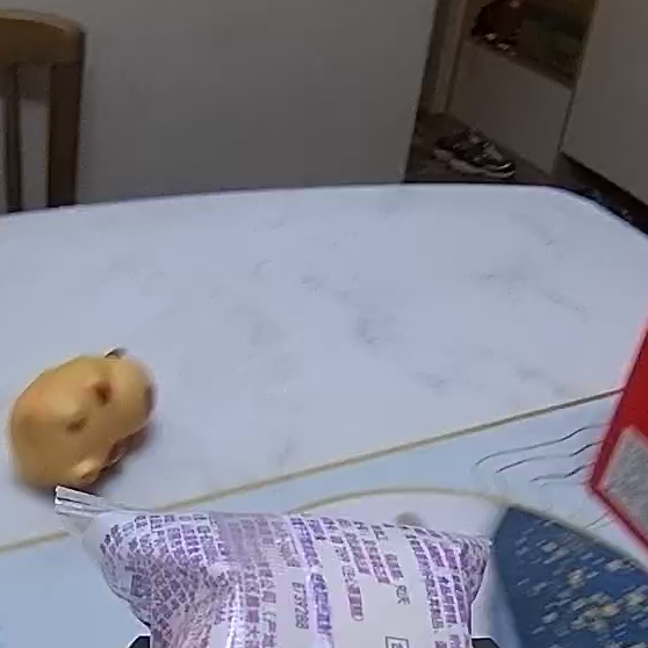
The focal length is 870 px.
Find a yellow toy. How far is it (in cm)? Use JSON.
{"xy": [74, 422], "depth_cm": 34.3}
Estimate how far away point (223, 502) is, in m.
0.383
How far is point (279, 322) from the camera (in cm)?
50.6
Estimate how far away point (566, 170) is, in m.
2.752
